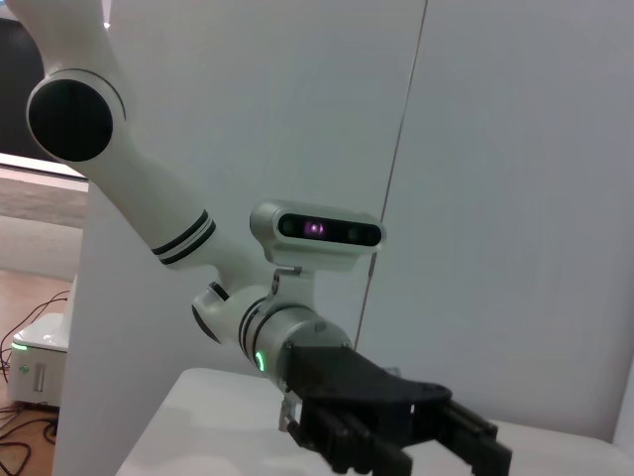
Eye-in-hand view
Question: What's the range from the camera to the point at column 154, row 429 (cm)? Roughly is fine. Just the number.
Answer: 62

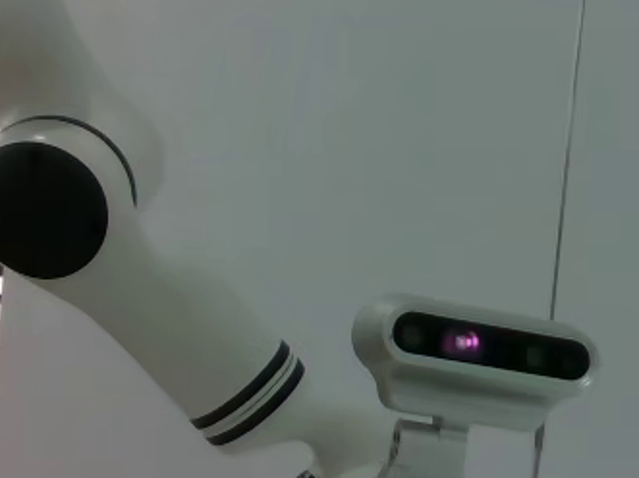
Question: What's the range from the camera to the point at column 111, row 216 (cm)? Roughly is fine. Just the number.
Answer: 48

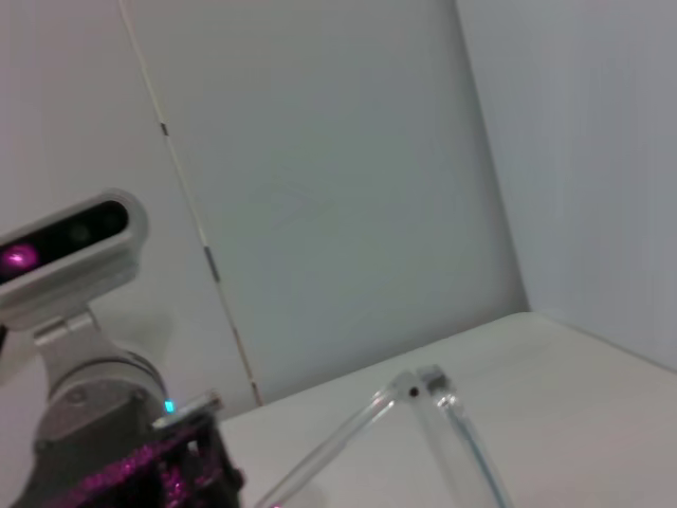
Question: What's the range from the camera to the point at column 549, row 88 (cm)? Roughly is fine. Just the number.
Answer: 65

